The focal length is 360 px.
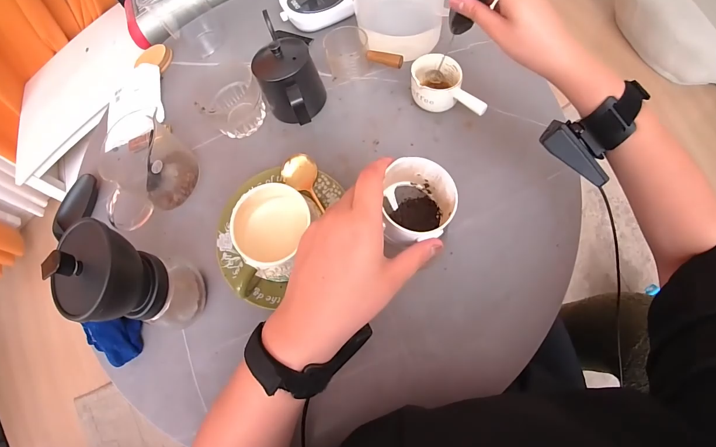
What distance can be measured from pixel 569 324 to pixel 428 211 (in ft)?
1.407

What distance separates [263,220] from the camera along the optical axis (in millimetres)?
407

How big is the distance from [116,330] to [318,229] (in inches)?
12.09

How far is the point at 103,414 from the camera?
0.973 metres

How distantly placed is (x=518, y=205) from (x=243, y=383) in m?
0.347

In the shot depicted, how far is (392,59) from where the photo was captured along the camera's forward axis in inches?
16.77

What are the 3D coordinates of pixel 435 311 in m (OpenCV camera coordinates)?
(0.083, 0.094, 0.373)

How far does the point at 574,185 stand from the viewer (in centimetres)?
39.1

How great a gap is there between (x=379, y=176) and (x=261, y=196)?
0.154m

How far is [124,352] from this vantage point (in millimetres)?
366

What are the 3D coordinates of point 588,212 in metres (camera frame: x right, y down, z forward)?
(0.758, -0.040, 1.017)

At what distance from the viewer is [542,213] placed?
0.391 metres

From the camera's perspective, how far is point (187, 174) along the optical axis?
0.442 m

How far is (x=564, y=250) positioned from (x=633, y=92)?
20.9cm

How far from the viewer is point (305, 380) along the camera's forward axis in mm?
231

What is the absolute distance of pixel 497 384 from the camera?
1.132 feet

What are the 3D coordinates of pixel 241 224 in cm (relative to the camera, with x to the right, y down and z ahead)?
(-12.3, 0.1, 36.9)
